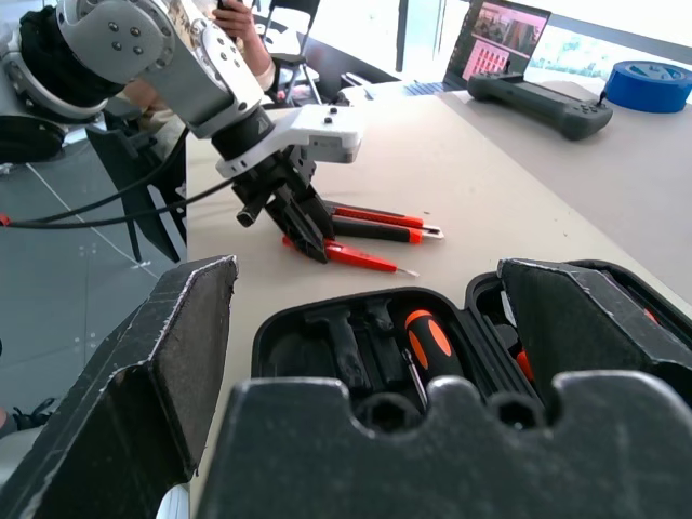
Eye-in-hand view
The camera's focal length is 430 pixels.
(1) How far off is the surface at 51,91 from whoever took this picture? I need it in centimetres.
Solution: Roughly 26.4cm.
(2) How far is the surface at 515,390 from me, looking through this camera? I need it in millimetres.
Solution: I'd estimate 243mm.
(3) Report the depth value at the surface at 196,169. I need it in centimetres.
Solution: I'd say 49.9cm.
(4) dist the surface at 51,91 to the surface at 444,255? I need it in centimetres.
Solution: roughly 31.2cm
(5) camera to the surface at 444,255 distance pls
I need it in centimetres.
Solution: Around 38.1cm.
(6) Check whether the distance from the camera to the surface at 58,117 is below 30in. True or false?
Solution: True
